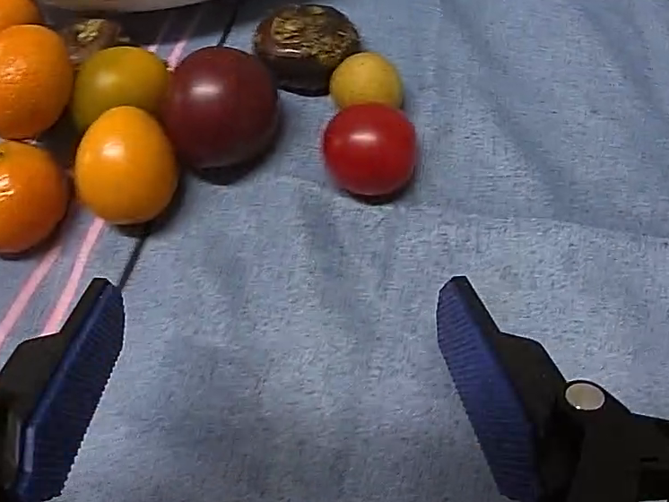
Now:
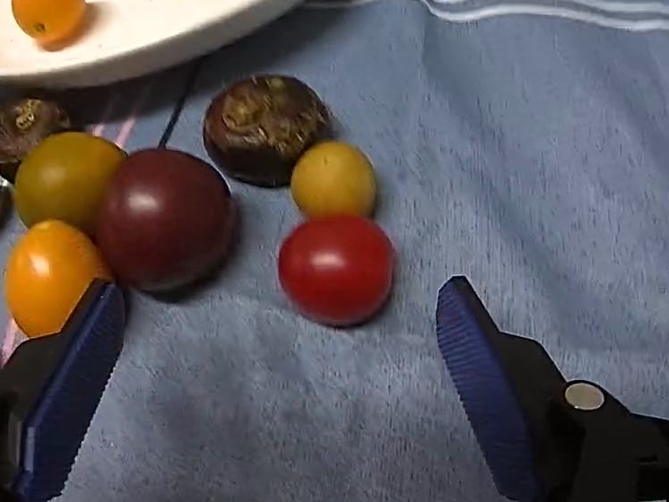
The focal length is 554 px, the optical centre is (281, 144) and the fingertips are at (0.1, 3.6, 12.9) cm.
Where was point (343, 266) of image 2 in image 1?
[377, 141]
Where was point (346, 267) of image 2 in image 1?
[379, 142]
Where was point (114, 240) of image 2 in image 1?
[178, 123]
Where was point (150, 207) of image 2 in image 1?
[212, 93]
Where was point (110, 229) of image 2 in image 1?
[174, 114]
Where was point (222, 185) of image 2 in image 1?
[272, 84]
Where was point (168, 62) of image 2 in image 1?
out of view
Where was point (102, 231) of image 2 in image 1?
[167, 116]
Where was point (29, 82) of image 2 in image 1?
[89, 5]
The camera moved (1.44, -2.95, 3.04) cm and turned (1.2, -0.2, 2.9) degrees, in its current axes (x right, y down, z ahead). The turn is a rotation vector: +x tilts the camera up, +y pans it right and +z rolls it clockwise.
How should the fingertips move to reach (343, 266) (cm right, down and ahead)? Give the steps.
Match in image 1: (377, 141)
Lens distortion: small
Without the rotation = (377, 141) rotated by (-1.2, 0.2, -2.9) degrees = (379, 148)
Disparity in y = 148 - 266 = -118 px
Pixels from centre = 148 - 144 = 4 px
Depth = (focal length * move down - pixels from centre * move ahead) / disparity = (554 * (-2.95) - 4 * 3.04) / (-118) = (-1634.3 - 12.16) / (-118) = -1646.46 / (-118) = 14.0 cm
Right of the camera = (x - centre x) * depth / focal length = (343 - 281) * 14.0 / 554 = 1.6 cm
Down from the camera = (y - centre y) * depth / focal length = (266 - 144) * 14.0 / 554 = 3.1 cm
Offset = (right, down, depth) - fingertips = (1.6, 3.1, 14.0) - (0.1, 3.6, 12.9) = (1.5, -0.5, 1.1) cm
If I closed now, would that point be between the fingertips? maybe
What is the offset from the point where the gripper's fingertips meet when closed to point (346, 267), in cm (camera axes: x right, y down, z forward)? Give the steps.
Match in image 1: (379, 142)
Lens distortion: small
Without the rotation = (379, 142) rotated by (-1.2, 0.2, -2.9) degrees = (381, 149)
Disparity in y = 149 - 267 = -118 px
Pixels from centre = 149 - 144 = 5 px
Depth = (focal length * move down - pixels from centre * move ahead) / disparity = (554 * (-2.95) - 5 * 3.04) / (-118) = (-1634.3 - 15.2) / (-118) = -1649.5 / (-118) = 14.0 cm
Right of the camera = (x - centre x) * depth / focal length = (346 - 281) * 14.0 / 554 = 1.6 cm
Down from the camera = (y - centre y) * depth / focal length = (267 - 144) * 14.0 / 554 = 3.1 cm
Offset = (right, down, depth) - fingertips = (1.6, 3.1, 14.0) - (0.1, 3.6, 12.9) = (1.5, -0.5, 1.1) cm
If I closed now, would that point be between the fingertips? maybe
